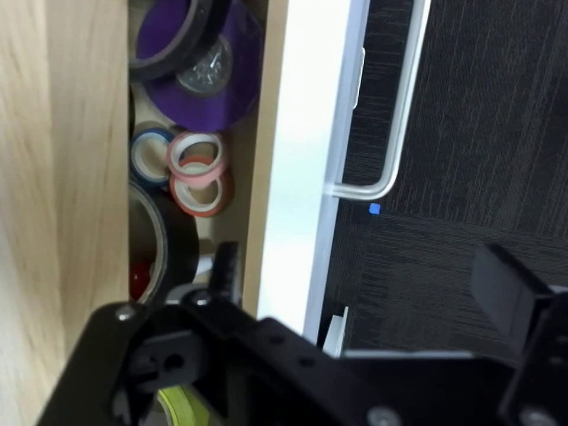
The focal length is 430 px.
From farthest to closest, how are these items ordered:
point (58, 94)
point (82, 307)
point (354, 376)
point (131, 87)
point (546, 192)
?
1. point (546, 192)
2. point (131, 87)
3. point (82, 307)
4. point (58, 94)
5. point (354, 376)

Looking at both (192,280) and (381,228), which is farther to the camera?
(381,228)

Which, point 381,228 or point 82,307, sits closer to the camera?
point 82,307

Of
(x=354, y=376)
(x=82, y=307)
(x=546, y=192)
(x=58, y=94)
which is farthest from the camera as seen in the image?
(x=546, y=192)

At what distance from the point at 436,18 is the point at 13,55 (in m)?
0.909

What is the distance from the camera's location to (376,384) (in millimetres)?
78

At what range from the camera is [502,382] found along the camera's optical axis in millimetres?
89

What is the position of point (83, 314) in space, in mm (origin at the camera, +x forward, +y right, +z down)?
(129, -60, 30)

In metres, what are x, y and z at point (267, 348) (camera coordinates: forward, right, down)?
(0.089, -0.003, 0.028)

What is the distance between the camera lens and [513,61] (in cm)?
85.0

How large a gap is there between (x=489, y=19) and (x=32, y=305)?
0.946 m

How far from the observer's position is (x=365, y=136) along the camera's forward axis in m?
0.939

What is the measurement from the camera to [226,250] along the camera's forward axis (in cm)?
14.6

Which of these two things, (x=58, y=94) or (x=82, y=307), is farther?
(x=82, y=307)

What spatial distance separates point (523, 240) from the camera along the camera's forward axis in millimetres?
933

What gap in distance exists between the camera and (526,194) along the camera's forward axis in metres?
0.908

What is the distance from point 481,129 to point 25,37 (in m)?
0.929

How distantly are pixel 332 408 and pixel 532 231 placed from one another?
99.7 cm

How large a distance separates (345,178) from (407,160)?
0.139 m

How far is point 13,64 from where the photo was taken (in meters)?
0.099

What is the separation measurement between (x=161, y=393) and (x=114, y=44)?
208 mm

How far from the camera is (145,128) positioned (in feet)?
0.853

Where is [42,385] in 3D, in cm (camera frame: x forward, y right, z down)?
(12.7, -7.1, 5.1)
